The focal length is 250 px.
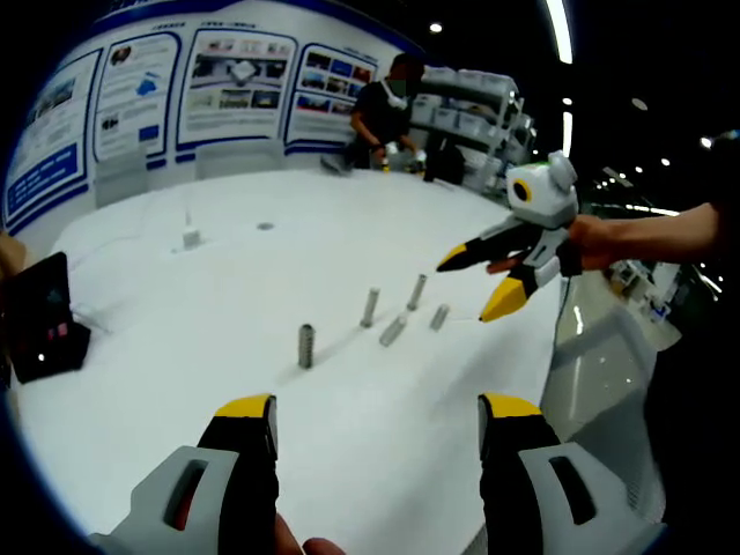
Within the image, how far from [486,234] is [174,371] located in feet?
1.315

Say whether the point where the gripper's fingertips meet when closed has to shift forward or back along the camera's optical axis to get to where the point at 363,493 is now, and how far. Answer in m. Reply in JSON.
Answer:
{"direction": "forward", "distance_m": 0.034}

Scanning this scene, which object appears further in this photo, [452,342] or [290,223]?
[290,223]

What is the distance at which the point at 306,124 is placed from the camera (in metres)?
1.951

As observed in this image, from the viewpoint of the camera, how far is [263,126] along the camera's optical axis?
166.4 cm

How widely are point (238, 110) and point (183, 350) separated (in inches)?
82.82

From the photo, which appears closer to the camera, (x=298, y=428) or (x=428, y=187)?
(x=298, y=428)

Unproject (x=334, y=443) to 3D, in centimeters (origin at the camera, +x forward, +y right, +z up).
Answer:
(18.5, -3.5, -14.4)

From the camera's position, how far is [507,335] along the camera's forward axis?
358mm

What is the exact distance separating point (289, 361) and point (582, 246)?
0.354 meters

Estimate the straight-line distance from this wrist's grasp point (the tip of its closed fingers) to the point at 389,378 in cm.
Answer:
15.0

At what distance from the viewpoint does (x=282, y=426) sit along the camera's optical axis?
0.610 feet

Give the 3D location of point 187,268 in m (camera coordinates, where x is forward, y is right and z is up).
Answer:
(0.323, -0.309, 0.024)

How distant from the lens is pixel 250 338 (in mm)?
258

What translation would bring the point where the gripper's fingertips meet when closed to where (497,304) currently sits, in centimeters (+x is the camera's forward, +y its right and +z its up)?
(6.5, 9.7, 4.1)

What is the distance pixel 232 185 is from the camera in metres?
0.717

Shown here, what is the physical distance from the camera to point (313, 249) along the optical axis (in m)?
0.454

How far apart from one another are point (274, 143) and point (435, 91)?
2399 mm

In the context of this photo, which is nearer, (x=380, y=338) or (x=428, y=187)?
(x=380, y=338)

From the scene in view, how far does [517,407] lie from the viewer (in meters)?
0.081

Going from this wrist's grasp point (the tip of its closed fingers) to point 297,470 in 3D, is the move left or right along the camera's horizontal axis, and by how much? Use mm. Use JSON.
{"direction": "left", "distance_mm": 67}

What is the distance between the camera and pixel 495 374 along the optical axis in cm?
28.7

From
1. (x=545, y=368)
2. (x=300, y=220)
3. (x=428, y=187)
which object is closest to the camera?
(x=545, y=368)

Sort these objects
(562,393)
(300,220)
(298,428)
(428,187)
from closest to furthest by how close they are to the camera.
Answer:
(298,428), (562,393), (300,220), (428,187)

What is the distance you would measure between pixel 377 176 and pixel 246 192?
77.8 centimetres

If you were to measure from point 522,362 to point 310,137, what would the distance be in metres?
2.504

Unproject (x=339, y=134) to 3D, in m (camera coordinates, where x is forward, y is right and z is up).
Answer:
(2.279, -0.370, 1.598)
